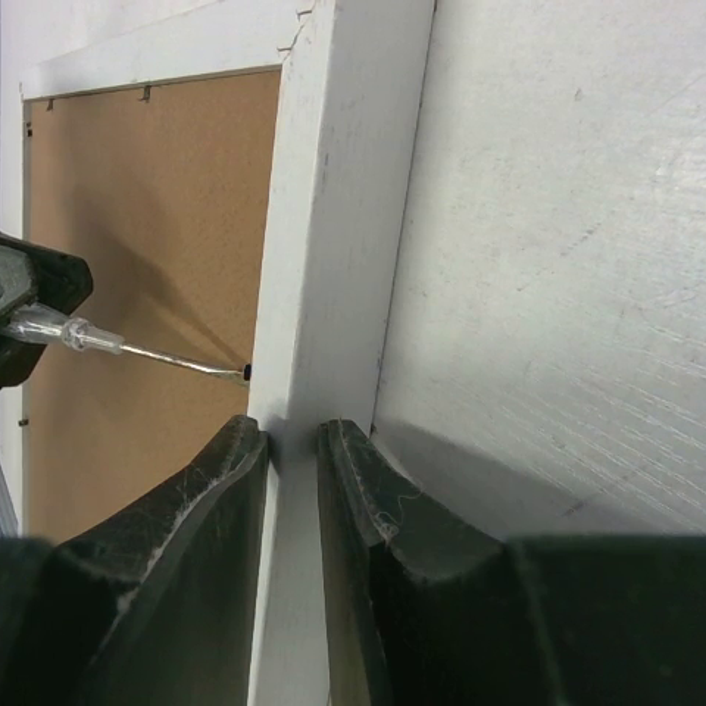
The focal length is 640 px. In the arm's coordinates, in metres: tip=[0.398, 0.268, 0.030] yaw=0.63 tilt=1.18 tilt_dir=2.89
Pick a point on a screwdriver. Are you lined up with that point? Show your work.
Screwdriver: pixel (37, 324)
Where the gripper would land, going straight down: (291, 430)
Offset right in the picture ≈ -0.097 m
Offset up in the picture ≈ 0.022 m
Picture right, in the arm's axes = (cos(yaw), sin(yaw)) = (cos(0.63), sin(0.63)) = (0.808, 0.589)
Picture up, in the arm's axes = (-sin(yaw), cos(yaw)) = (-0.589, 0.808)
Move = offset right * picture right + offset up * picture up = -0.097 * (0.808, 0.589) + 0.022 * (-0.589, 0.808) = (-0.091, -0.039) m
Goal = tip + move = (0.398, 0.268) + (-0.091, -0.039) = (0.307, 0.229) m
Distance to move = sqrt((-0.091)^2 + (-0.039)^2) = 0.099 m
Lined up (within 0.02 m)? 0.099 >= 0.02, so no
